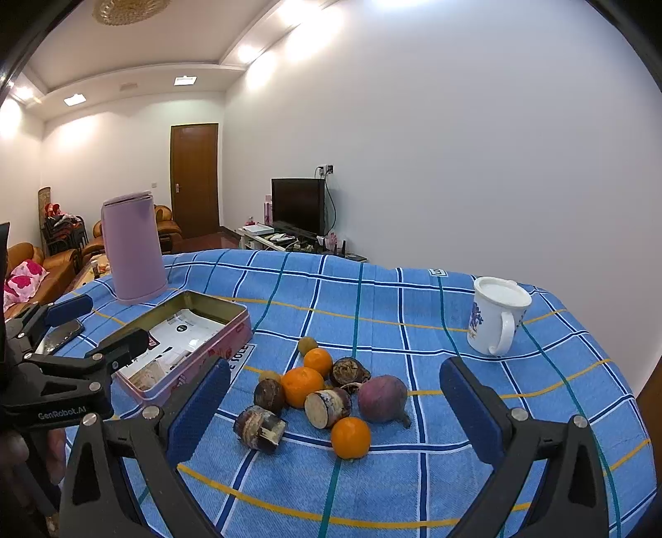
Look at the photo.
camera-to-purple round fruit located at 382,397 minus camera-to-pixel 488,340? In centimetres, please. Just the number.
-10.1
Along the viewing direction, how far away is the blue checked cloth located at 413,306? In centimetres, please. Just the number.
43.2
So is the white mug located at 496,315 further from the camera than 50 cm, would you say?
no
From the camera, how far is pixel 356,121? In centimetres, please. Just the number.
151.3
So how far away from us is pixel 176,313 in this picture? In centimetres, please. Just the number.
37.7
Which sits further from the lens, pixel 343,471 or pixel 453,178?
pixel 453,178
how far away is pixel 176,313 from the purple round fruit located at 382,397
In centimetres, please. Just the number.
35.9
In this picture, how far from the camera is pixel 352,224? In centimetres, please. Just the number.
179.8
